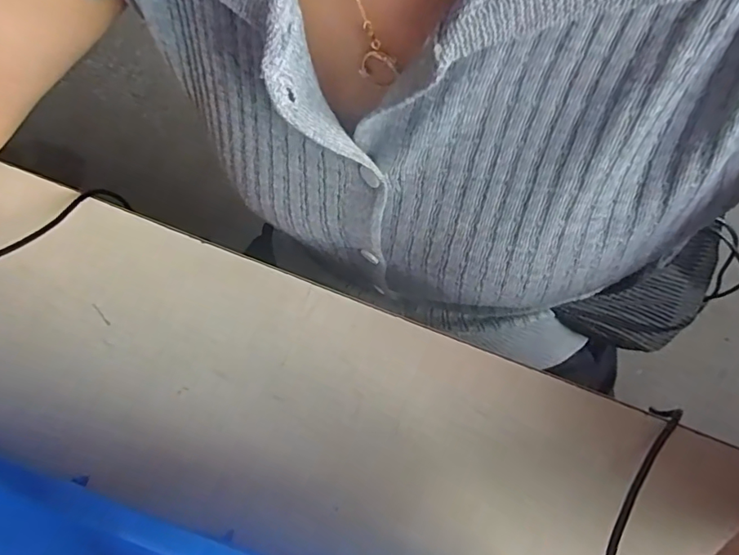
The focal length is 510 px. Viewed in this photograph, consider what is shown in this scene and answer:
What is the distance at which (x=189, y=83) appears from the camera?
0.248 metres

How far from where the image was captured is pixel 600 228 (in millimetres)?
208

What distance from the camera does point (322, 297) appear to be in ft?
0.955

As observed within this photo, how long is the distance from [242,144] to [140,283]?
0.113 metres

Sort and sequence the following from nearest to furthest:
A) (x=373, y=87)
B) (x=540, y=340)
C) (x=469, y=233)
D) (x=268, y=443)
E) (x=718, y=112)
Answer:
(x=718, y=112) < (x=373, y=87) < (x=469, y=233) < (x=268, y=443) < (x=540, y=340)

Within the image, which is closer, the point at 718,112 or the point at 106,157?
the point at 718,112

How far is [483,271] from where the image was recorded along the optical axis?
238 millimetres

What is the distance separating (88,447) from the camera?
0.256 meters

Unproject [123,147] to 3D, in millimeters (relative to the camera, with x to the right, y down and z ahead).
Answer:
(-216, -114, 433)

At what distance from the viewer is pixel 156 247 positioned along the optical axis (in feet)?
0.996

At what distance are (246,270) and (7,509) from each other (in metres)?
0.171

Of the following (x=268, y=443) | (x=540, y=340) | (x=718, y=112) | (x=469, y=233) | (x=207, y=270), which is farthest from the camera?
(x=540, y=340)

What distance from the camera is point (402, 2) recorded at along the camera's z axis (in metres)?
0.166

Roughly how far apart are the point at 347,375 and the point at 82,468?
0.473ft

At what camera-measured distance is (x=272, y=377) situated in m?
0.273

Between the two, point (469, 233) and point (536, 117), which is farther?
point (469, 233)

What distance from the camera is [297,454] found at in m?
0.258

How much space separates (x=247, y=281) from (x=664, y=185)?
0.209m

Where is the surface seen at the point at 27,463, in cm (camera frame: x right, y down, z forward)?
(-17.7, 9.7, 25.1)

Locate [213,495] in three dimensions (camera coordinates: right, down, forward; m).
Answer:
(-0.078, 0.109, 0.247)

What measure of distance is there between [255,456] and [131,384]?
82mm

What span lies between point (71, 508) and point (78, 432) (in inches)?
1.46
